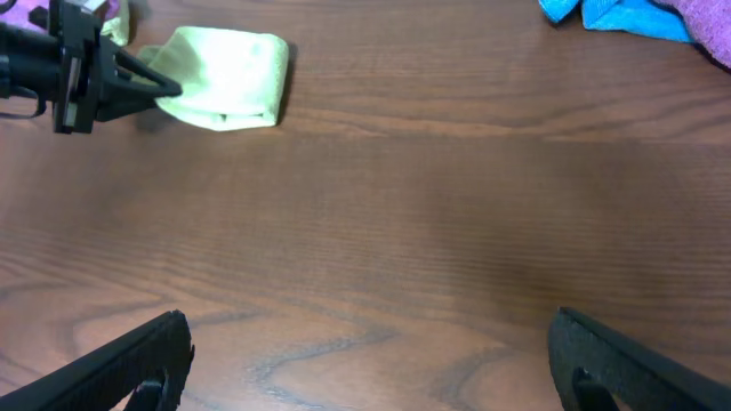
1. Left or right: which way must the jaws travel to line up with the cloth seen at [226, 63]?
left
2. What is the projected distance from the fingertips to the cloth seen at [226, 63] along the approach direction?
0.345 m
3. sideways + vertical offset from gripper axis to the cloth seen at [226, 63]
left 0.146 m / up 0.045 m
